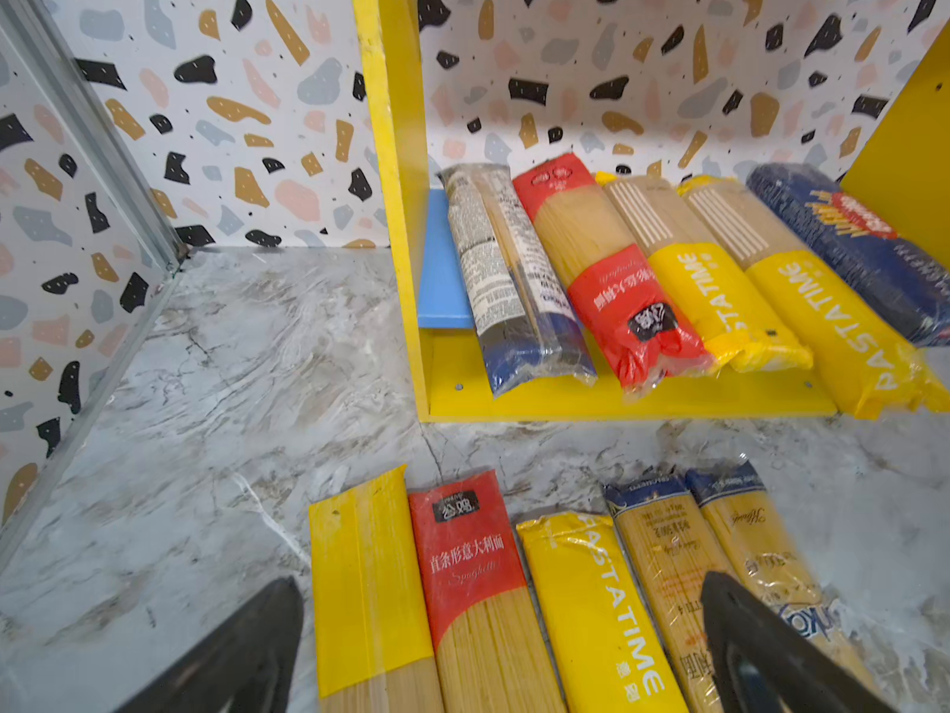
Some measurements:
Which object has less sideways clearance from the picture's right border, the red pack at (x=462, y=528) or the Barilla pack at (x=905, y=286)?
the Barilla pack
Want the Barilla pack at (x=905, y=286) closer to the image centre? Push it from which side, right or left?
right
